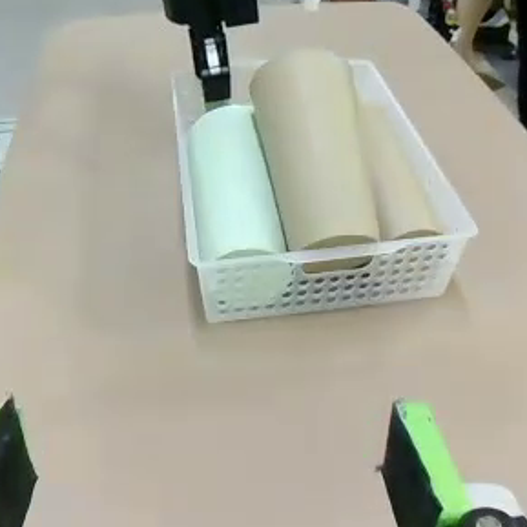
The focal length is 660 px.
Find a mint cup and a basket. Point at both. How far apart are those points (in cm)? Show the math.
Mint cup: at (237, 185), depth ≈ 49.6 cm
Basket: at (327, 279), depth ≈ 47.4 cm
Offset in the image plane ≈ 9.5 cm
Depth offset = 49.6 − 47.4 = 2.2 cm
Distance = √(offset in the image plane² + depth offset²) = √(9.5² + 2.2²) = 9.8 cm
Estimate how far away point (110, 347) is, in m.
0.481
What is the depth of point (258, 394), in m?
0.445
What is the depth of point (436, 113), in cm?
74.1
